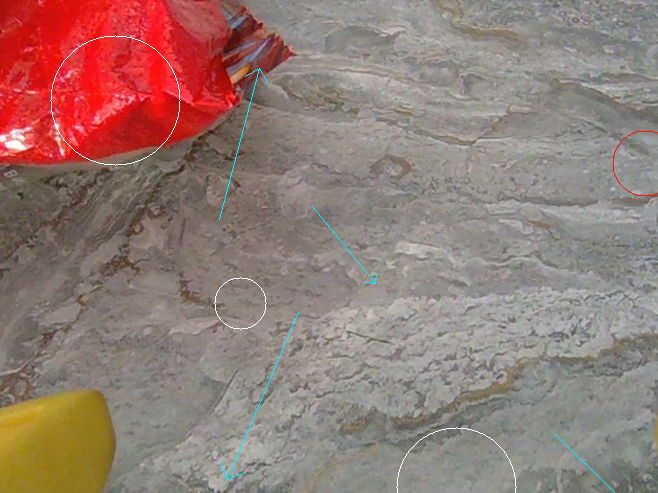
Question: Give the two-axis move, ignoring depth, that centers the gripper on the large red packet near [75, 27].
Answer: 6.8 cm left and 5.6 cm up.

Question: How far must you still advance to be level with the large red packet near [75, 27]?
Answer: 5.6 cm.

